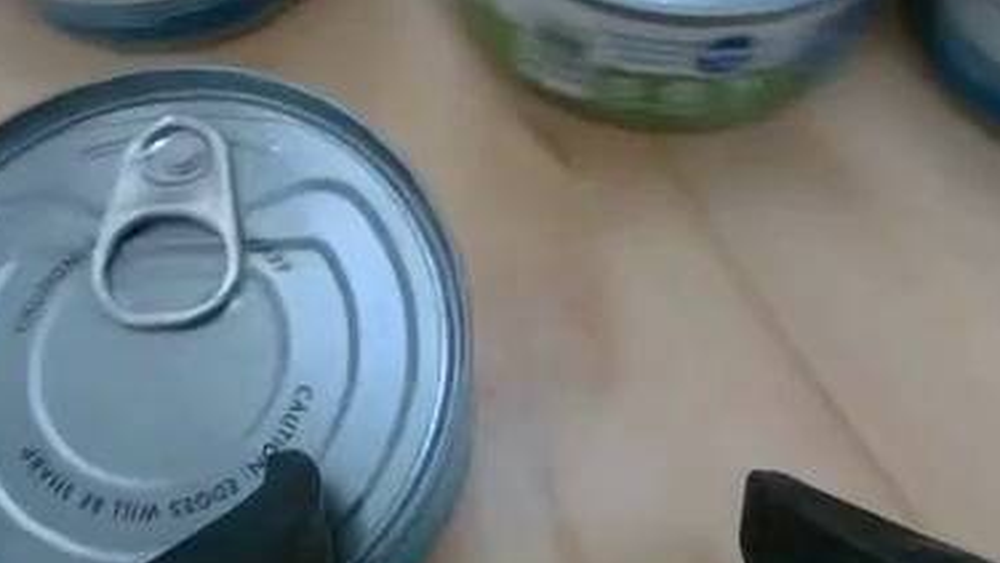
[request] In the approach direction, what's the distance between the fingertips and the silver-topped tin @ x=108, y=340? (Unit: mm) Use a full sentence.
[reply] The approach-axis offset between the TCP and the silver-topped tin @ x=108, y=340 is 9 millimeters.
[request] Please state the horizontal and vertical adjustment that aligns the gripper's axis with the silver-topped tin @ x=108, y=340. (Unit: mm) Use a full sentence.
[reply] Aligning the claw with the silver-topped tin @ x=108, y=340 in the gripper's frame takes 57 millimeters to the left and 18 millimeters up.
